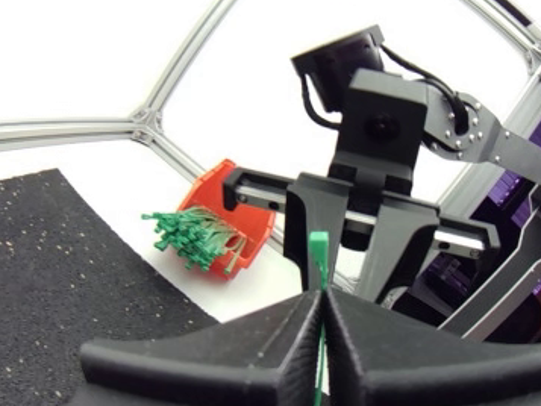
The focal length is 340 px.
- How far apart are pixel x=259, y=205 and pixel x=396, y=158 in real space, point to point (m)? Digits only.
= 0.083
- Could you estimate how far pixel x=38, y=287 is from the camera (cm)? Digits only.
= 30.9
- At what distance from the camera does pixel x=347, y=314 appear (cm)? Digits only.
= 7.1
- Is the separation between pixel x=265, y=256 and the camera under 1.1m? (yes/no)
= Yes
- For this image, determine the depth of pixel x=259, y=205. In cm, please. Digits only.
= 20.4
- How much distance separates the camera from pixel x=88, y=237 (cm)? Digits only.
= 43.2
